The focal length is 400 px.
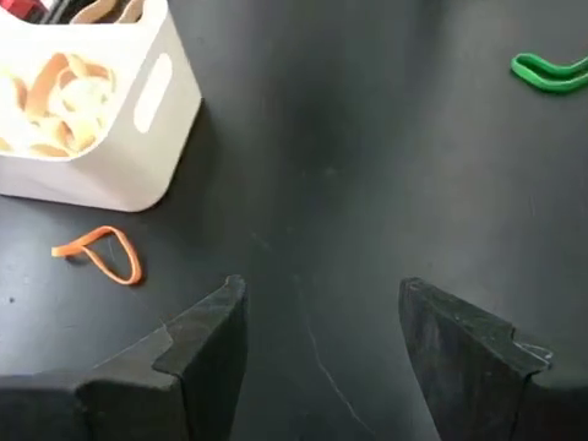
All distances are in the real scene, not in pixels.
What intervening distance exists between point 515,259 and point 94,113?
33.0cm

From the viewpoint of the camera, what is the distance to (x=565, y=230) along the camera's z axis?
22.9 centimetres

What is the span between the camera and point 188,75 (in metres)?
0.301

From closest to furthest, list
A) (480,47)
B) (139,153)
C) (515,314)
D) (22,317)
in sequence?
(515,314), (139,153), (22,317), (480,47)

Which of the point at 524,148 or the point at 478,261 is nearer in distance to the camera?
the point at 478,261

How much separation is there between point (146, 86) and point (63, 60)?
140mm

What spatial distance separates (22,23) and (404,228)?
0.342 m

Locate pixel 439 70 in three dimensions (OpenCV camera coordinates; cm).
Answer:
(10.8, -11.2, 29.6)

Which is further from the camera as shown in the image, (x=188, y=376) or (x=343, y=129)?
(x=343, y=129)

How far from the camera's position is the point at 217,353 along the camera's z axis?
7.3 centimetres

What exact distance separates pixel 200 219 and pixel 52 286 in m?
0.117

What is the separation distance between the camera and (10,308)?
10.99 inches

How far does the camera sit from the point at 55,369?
0.253 m

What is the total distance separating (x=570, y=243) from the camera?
0.226 m

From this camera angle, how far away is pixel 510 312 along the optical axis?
21.6 centimetres

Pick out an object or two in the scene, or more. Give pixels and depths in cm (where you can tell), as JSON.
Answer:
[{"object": "white basket", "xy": [41, 110], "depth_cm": 33.4}, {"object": "orange rubber band", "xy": [101, 255]}]

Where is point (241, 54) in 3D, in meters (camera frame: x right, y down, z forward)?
(-0.045, -0.144, 0.344)

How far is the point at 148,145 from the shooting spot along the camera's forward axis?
0.262 meters
